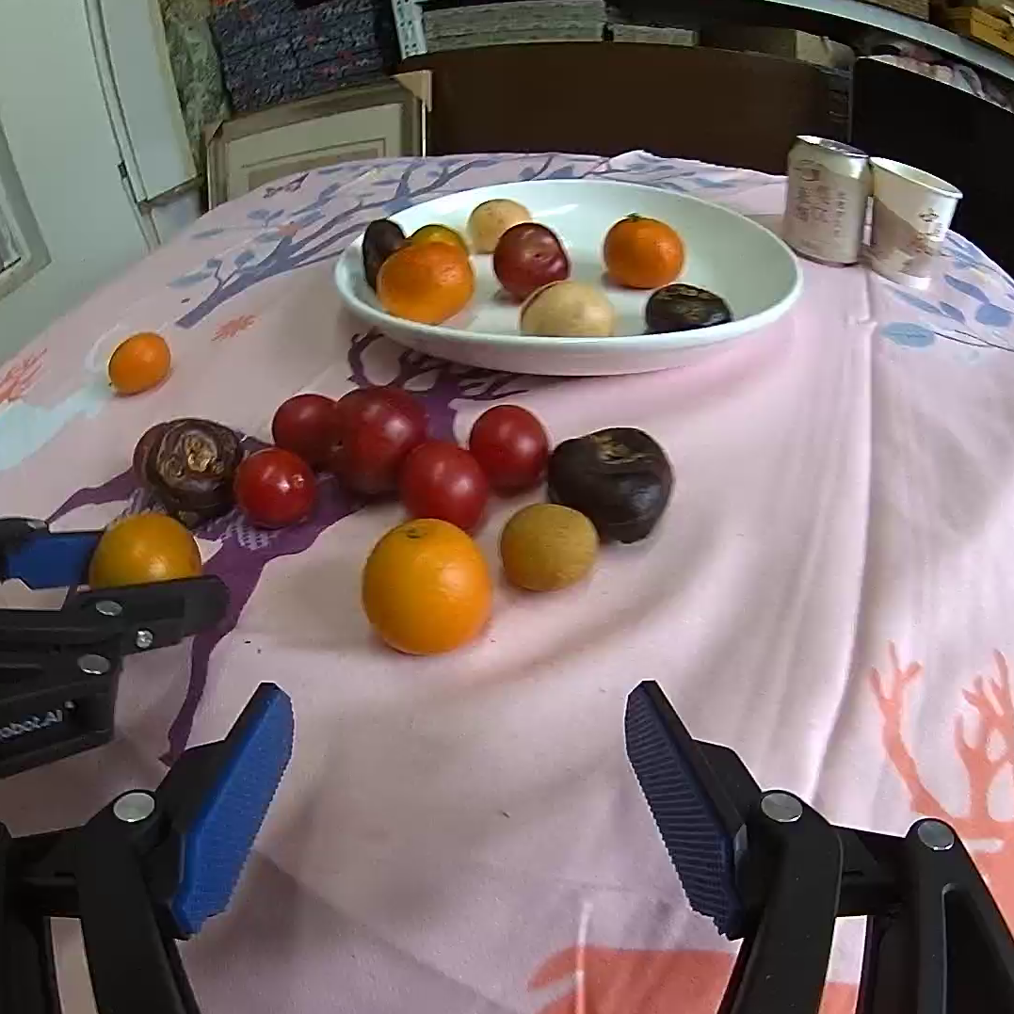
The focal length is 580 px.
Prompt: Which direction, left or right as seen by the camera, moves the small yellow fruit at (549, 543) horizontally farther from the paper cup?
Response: Left.

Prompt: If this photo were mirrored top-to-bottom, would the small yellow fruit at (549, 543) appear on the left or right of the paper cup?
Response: Left.

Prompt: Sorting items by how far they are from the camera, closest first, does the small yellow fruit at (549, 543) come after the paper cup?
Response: No.

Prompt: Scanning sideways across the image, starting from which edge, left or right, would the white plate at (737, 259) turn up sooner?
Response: Right.

